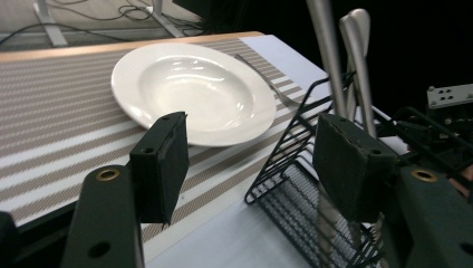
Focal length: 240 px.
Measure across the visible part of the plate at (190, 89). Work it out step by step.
Real span ≈ 20.5 cm
Edge pixels: (115, 65), (273, 122)
Span in the image = √((273 - 115)² + (122 - 65)²) = 168 px
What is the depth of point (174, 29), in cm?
185.1
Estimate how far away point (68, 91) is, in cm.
29.1
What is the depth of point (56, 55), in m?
0.361
